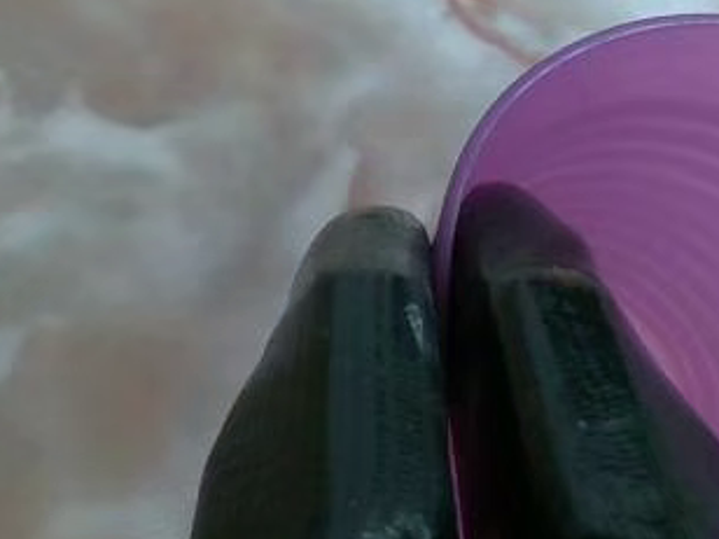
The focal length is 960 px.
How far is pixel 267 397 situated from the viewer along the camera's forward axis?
0.068 meters

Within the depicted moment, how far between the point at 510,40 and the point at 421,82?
0.024 metres

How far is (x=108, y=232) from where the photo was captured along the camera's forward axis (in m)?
0.181

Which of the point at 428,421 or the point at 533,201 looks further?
the point at 533,201

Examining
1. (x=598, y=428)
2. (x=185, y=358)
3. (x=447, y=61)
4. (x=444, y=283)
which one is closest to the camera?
(x=598, y=428)

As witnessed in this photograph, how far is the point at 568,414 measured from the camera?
0.063m

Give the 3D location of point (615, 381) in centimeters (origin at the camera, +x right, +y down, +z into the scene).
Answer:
(1.7, 0.7, 6.4)

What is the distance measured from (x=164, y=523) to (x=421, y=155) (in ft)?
0.282

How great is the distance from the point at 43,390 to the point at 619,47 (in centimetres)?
11.4

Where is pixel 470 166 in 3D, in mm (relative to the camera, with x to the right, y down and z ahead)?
(12, -11, 103)

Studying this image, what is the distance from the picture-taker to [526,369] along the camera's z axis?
0.216 ft

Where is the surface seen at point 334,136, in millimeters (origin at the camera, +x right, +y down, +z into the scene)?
(-5, -27, 195)

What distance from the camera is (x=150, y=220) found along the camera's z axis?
7.22 inches

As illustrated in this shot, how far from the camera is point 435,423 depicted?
0.067 meters

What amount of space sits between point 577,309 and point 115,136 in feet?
0.461

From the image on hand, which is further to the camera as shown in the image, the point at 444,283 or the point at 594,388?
the point at 444,283

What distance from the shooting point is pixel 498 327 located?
70mm

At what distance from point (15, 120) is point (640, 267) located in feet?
0.410

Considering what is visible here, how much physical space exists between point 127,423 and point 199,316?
0.023 meters

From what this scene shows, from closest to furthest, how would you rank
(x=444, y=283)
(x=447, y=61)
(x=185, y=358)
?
1. (x=444, y=283)
2. (x=185, y=358)
3. (x=447, y=61)

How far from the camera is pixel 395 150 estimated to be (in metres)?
0.195

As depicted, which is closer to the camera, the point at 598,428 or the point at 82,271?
the point at 598,428

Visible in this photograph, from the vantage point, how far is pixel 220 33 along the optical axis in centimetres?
20.2
